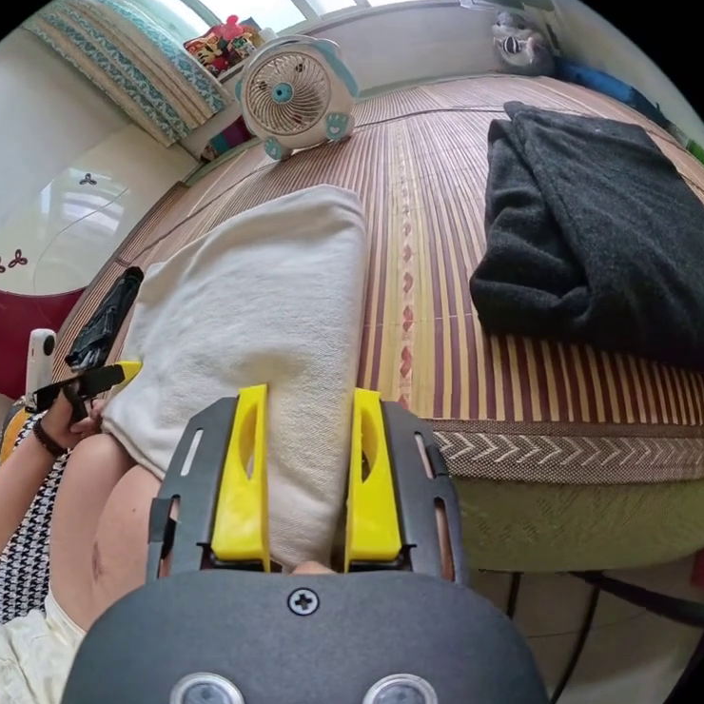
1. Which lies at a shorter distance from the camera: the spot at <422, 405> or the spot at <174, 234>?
The spot at <422, 405> is the nearer one.
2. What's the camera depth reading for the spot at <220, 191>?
704 mm or so.
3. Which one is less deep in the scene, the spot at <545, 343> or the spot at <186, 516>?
The spot at <186, 516>.
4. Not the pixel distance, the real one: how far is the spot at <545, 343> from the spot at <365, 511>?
Around 150 mm.
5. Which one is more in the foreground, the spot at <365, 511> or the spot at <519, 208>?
The nearer one is the spot at <365, 511>.
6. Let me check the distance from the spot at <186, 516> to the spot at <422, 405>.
I get 137 mm.
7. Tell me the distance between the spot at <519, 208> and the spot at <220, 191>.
~847 mm
